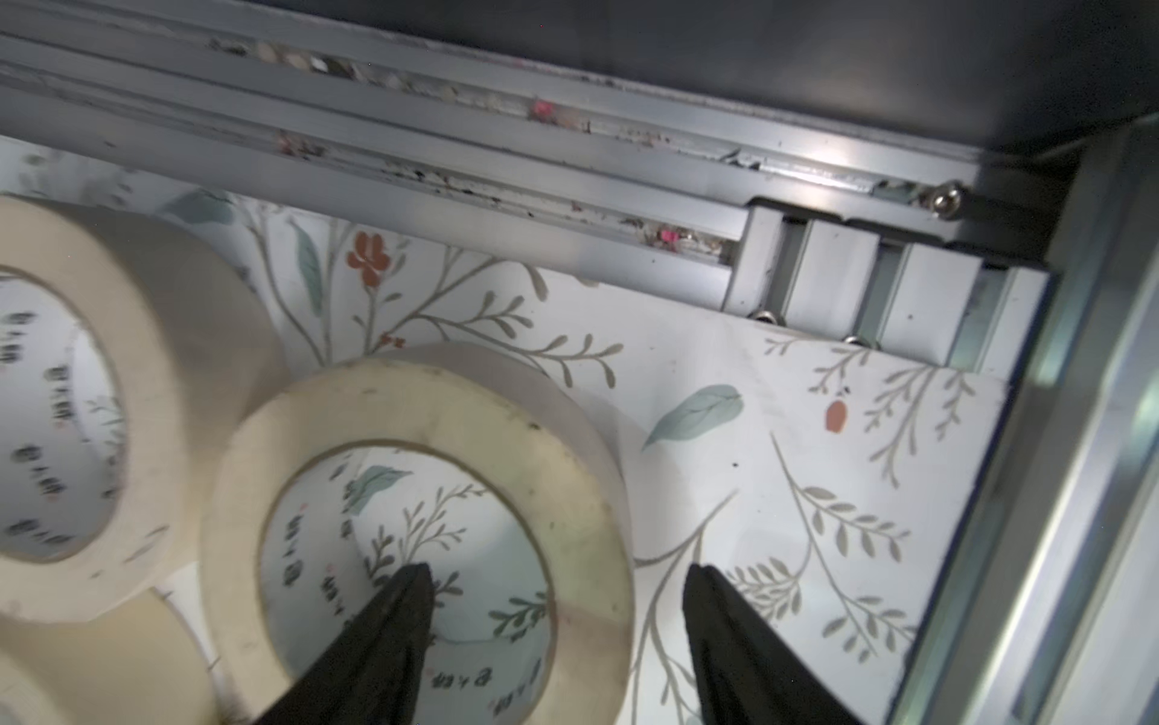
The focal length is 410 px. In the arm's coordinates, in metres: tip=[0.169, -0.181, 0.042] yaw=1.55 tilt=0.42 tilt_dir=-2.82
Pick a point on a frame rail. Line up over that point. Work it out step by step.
Frame rail: pixel (564, 208)
Going straight down, the gripper lands at: (566, 588)
Offset right in the image ~ -0.011 m
Offset up in the image ~ 0.097 m
Image right, in the arm's axes = (cos(yaw), sin(yaw)) = (cos(1.55), sin(1.55)) = (0.021, 1.000)
Image up, in the arm's axes = (-sin(yaw), cos(yaw)) = (-1.000, 0.021)
Move = offset right * image right + offset up * image up = -0.011 * (0.021, 1.000) + 0.097 * (-1.000, 0.021) = (-0.097, -0.009) m
Target = tip + move = (0.169, -0.181) + (-0.097, -0.009) = (0.072, -0.190) m
Length of the move = sqrt((-0.097)**2 + (-0.009)**2) = 0.097 m
Lined up before the move (within 0.02 m)? 0.097 >= 0.02, so no
